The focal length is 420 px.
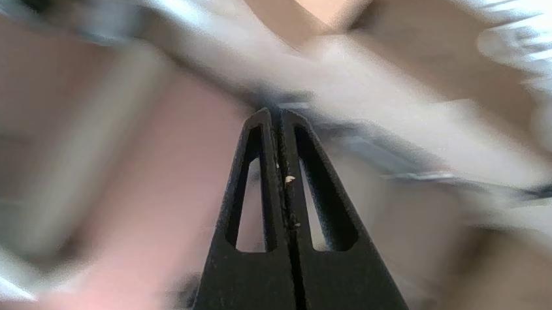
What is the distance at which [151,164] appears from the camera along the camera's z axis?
1.507 m

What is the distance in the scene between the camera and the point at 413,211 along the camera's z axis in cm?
118.8

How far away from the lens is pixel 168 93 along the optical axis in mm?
1532

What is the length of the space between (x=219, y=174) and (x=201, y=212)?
0.153m

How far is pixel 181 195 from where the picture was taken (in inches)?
59.74

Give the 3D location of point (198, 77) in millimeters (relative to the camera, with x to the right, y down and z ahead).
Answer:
(-292, -291, 1550)

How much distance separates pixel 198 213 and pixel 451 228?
2.709ft

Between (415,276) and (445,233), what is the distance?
13.9 cm

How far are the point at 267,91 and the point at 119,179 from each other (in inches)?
25.36

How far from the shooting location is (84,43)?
1.387m

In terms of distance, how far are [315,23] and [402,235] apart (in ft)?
2.914

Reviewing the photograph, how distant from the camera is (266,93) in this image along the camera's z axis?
1.326 metres

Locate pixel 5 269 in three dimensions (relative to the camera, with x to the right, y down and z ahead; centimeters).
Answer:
(-72.0, 30.7, 107.4)

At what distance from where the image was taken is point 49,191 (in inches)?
45.95

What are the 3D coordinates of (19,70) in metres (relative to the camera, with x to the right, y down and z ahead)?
(-0.903, -0.296, 1.397)

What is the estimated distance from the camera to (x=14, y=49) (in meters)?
1.402

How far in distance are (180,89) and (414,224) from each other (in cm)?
91.8

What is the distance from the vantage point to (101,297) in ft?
4.594
